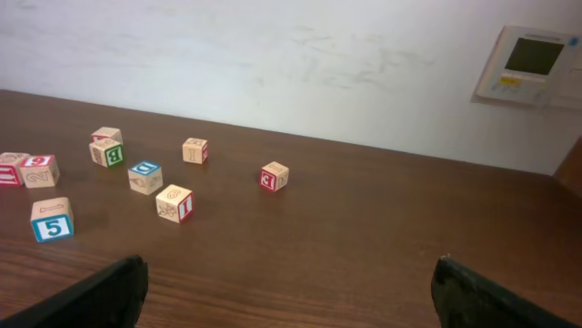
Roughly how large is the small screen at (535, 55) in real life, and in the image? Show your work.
Real span ~ 7.7 cm
Endpoints: (511, 52), (555, 59)
Span in the image = sqrt((555 - 511)**2 + (59 - 52)**2) = 45 px
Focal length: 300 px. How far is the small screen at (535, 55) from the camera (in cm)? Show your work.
Distance from the camera = focal length * real span / span in the image = 300 * 7.7 / 45 = 51.3 cm
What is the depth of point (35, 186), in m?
0.370
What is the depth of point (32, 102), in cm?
59.1
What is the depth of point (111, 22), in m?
0.556
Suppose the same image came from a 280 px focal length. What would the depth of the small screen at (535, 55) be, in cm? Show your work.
Distance from the camera = focal length * real span / span in the image = 280 * 7.7 / 45 = 47.9 cm
